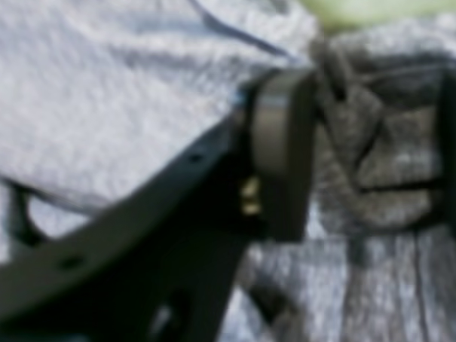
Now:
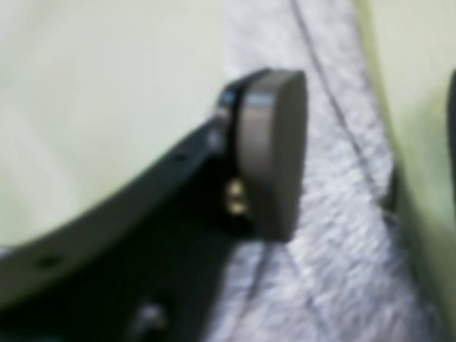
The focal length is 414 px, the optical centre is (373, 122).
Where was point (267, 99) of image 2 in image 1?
moved
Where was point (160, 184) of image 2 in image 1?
on the gripper
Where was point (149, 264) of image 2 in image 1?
on the gripper
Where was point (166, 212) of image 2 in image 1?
on the gripper
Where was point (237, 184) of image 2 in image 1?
on the gripper
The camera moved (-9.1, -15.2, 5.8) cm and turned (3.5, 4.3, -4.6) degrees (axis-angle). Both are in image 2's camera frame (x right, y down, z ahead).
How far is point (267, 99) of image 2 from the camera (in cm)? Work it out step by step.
Same point in image 1: it moved, so can't triangulate
Depth ≈ 8.3 cm
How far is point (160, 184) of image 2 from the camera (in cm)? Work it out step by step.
Same point in image 1: it moves with the camera, so can't triangulate
Depth ≈ 7.3 cm
